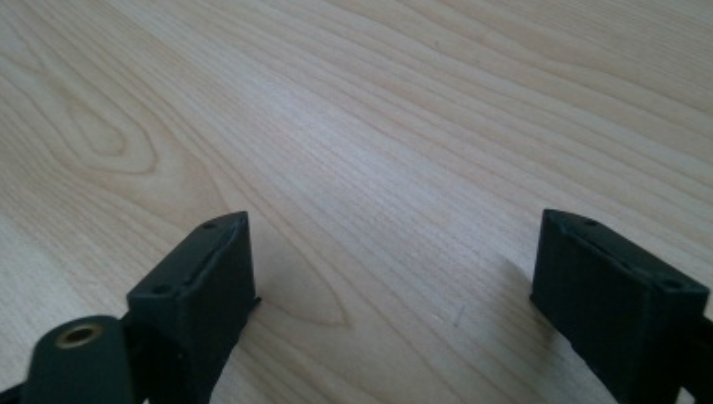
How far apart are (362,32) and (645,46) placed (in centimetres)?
10.9

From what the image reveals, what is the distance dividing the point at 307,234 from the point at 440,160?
0.162ft

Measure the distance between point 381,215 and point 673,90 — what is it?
0.115m

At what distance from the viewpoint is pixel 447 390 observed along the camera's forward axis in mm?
101

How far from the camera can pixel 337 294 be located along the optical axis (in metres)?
0.113

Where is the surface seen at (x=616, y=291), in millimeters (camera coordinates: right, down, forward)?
(44, 15, 66)

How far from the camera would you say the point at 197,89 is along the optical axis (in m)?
0.145

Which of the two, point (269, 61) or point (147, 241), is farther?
point (269, 61)

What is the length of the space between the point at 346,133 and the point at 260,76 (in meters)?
0.040

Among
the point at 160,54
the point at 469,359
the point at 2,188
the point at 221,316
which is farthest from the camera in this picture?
the point at 160,54

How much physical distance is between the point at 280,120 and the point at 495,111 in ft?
0.244

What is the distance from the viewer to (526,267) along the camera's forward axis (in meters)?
0.116

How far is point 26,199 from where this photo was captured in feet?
0.405

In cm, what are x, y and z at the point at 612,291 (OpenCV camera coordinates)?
(4.4, 1.5, 6.7)

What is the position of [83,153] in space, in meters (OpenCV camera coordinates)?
(-0.090, -0.016, 0.132)

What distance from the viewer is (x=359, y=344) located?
0.348ft

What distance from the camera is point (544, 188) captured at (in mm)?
126

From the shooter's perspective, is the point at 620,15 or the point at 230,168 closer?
the point at 230,168

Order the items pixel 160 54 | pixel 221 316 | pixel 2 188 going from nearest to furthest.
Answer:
pixel 221 316 → pixel 2 188 → pixel 160 54

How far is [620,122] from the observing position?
0.135 m

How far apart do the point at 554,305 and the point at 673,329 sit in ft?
0.082

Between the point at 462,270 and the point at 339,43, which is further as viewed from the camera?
the point at 339,43

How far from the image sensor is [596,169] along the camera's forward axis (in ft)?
0.418
